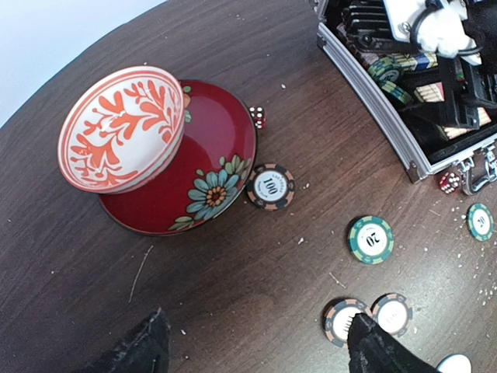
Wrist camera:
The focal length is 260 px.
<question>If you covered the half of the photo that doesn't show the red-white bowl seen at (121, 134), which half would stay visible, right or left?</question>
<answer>Left</answer>
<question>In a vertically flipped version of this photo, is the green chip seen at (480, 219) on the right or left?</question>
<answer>Right</answer>
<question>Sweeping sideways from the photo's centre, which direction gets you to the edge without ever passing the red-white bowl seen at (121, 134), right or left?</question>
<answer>Right</answer>
